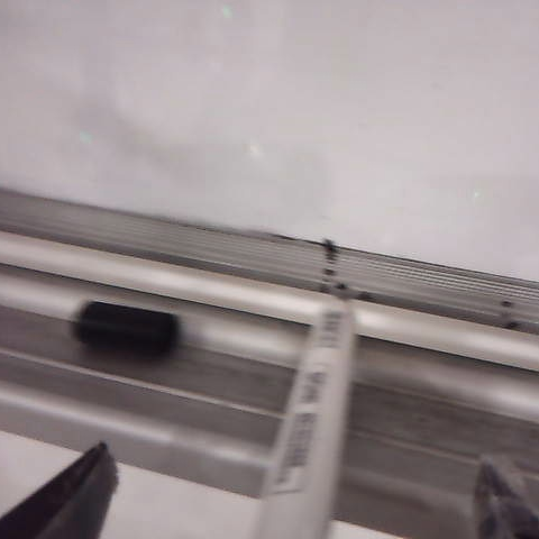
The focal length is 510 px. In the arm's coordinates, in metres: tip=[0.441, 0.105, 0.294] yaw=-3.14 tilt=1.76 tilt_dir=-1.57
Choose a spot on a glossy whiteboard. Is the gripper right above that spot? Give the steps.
Glossy whiteboard: pixel (506, 137)
Where the gripper would land: (290, 502)
Offset right in the image ~ 0.057 m
Offset up in the image ~ 0.082 m
Image right, in the arm's axes = (cos(yaw), sin(yaw)) = (cos(-3.14), sin(-3.14)) = (-1.000, -0.002)
Image up, in the arm's axes = (-sin(yaw), cos(yaw)) = (0.002, -1.000)
Move = offset right * image right + offset up * image up = 0.057 * (-1.000, -0.002) + 0.082 * (0.002, -1.000) = (-0.057, -0.082) m
Target = tip + move = (0.441, 0.105) + (-0.057, -0.082) = (0.384, 0.023) m
Length of the move = sqrt((-0.057)**2 + (-0.082)**2) = 0.100 m
Lined up (within 0.02 m)? 0.100 >= 0.02, so no
